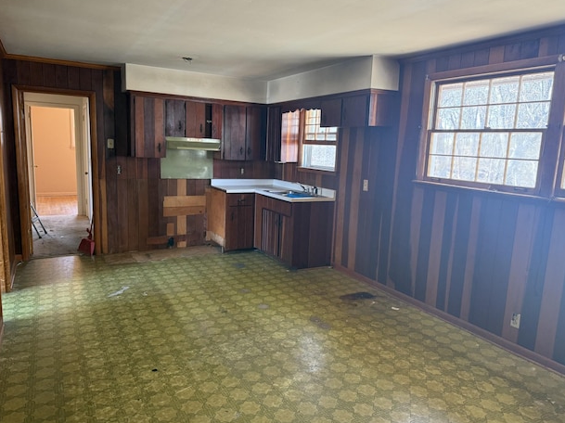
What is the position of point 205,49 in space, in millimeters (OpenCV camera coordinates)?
(-766, -1609, 4018)

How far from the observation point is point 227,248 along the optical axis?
5563 millimetres

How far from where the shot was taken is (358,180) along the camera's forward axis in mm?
4665

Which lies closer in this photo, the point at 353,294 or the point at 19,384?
the point at 19,384

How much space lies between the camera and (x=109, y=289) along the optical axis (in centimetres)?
410

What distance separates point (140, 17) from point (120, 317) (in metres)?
2.42

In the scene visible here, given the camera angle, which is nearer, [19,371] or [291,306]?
[19,371]

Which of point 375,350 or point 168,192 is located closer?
point 375,350

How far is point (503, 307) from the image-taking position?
10.7ft

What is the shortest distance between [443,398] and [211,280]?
105 inches

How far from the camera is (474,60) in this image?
3.41 metres

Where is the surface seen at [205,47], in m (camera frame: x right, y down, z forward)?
(-0.75, -1.59, 3.93)

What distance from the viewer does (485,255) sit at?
3.36 metres

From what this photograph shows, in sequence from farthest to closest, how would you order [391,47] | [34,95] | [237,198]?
[34,95]
[237,198]
[391,47]

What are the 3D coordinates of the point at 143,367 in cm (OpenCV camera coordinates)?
(-93, 104, 271)

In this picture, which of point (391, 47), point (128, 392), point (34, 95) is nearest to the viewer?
point (128, 392)

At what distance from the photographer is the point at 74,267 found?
189 inches

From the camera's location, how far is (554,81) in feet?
9.46

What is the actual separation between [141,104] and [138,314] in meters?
2.77

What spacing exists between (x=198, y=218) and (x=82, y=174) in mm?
3519

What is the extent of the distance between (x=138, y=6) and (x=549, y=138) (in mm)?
3045

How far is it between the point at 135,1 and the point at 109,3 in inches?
8.1

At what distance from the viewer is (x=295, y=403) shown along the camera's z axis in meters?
2.40
